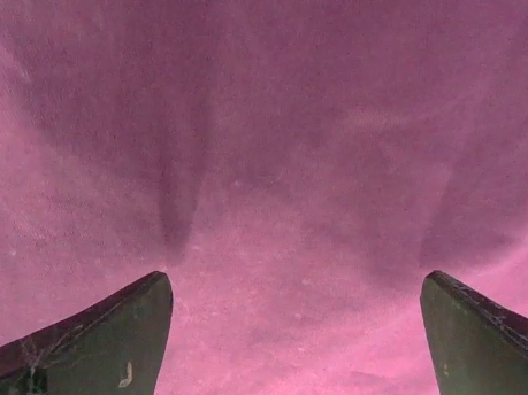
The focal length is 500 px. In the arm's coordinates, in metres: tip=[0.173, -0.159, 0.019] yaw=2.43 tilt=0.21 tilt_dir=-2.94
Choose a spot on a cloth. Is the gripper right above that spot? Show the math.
Cloth: pixel (295, 121)
Spot straight below the gripper: (289, 241)
Error right in the image ≈ 0.002 m
Error up in the image ≈ 0.044 m
Image right, in the arm's axes = (cos(yaw), sin(yaw)) = (cos(2.43), sin(2.43)) = (-0.757, 0.653)
Image up, in the arm's axes = (-sin(yaw), cos(yaw)) = (-0.653, -0.757)
Move = error right · image right + error up · image up = 0.002 · (-0.757, 0.653) + 0.044 · (-0.653, -0.757) = (-0.030, -0.032) m
Goal = tip + move = (0.173, -0.159) + (-0.030, -0.032) = (0.143, -0.191) m
Distance to move = √((-0.030)² + (-0.032)²) = 0.044 m
Lined up (within 0.02 m)? 0.044 ≥ 0.02, so no
